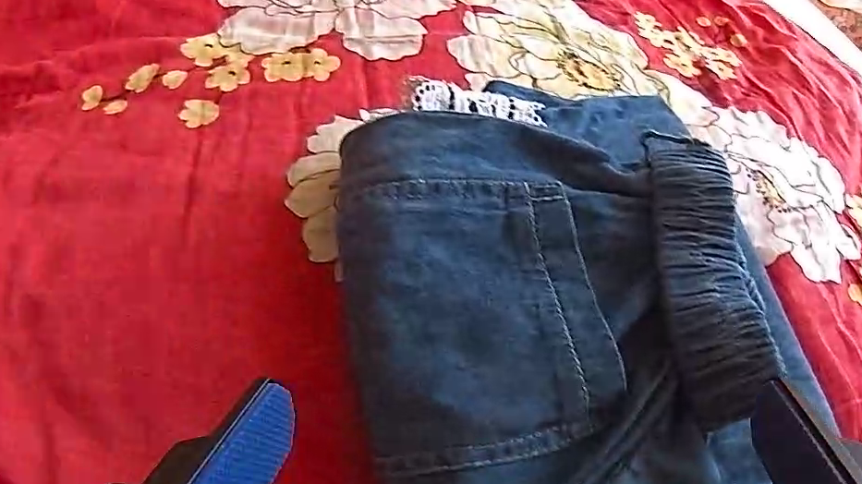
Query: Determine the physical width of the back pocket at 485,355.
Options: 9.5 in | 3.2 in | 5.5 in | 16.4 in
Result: 3.2 in
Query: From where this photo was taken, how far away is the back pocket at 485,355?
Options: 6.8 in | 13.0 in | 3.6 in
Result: 6.8 in
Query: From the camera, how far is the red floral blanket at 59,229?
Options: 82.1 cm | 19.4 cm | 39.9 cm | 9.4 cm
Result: 19.4 cm
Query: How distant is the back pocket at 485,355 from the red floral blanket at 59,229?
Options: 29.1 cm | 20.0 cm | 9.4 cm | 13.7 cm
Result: 20.0 cm
